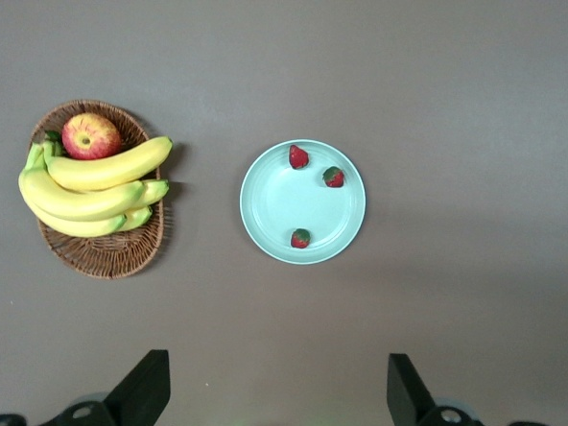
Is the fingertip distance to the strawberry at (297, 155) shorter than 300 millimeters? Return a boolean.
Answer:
false
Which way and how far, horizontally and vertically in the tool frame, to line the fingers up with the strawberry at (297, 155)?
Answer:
3 millimeters to the right; 146 millimeters up
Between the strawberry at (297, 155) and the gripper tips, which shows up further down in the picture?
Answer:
the gripper tips
